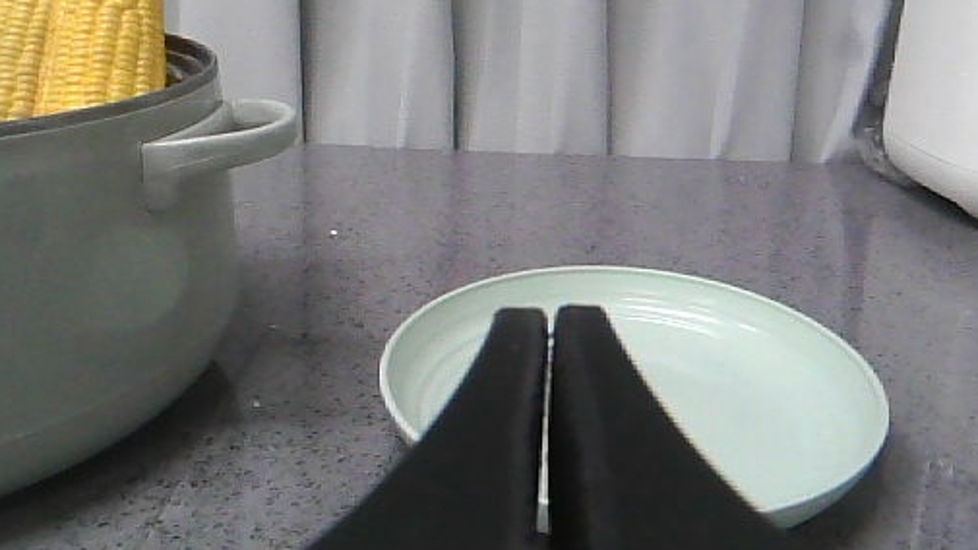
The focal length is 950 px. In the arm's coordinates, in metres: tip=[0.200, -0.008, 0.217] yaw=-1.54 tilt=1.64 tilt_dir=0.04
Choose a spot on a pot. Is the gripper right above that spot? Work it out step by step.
Pot: pixel (86, 221)
Spot straight below the gripper: below the image
Error right in the image ≈ -0.146 m
Error up in the image ≈ 0.183 m
Image right, in the arm's axes = (cos(yaw), sin(yaw)) = (cos(-1.54), sin(-1.54)) = (0.031, -1.000)
Image up, in the arm's axes = (-sin(yaw), cos(yaw)) = (1.000, 0.031)
Move = error right × image right + error up × image up = -0.146 × (0.031, -1.000) + 0.183 × (1.000, 0.031) = (0.178, 0.152) m
New position = tip + move = (0.200, -0.008) + (0.178, 0.152) = (0.378, 0.144) m
Distance to move = √(0.178² + 0.152²) = 0.234 m
Lined up (within 0.02 m)? 0.234 ≥ 0.02, so no
